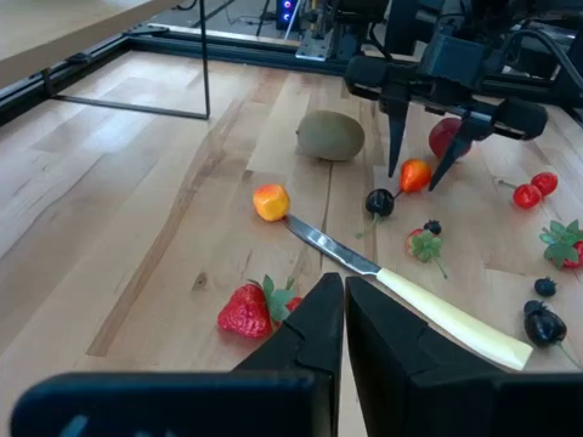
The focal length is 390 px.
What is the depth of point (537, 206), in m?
0.398
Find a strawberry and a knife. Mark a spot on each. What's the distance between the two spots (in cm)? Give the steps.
Strawberry: pixel (567, 240), depth ≈ 31.7 cm
Knife: pixel (494, 345), depth ≈ 24.6 cm
Difference across the image ≈ 11.3 cm
Depth difference = 31.7 - 24.6 = 7.1 cm
Total distance = √(difference across the image² + depth difference²) = √(11.3² + 7.1²) = 13.3 cm
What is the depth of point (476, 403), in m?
0.040
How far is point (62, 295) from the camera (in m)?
0.256
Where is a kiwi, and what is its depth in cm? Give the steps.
Position in the image: (330, 134)
Edges: (298, 129), (364, 141)
Size in pixels = √((364 - 298)² + (141 - 129)²) = 67 px
Actual size ≈ 7.1 cm
Distance = focal length · actual size / size in pixels = 390 · 7.1 / 67 = 41.3 cm
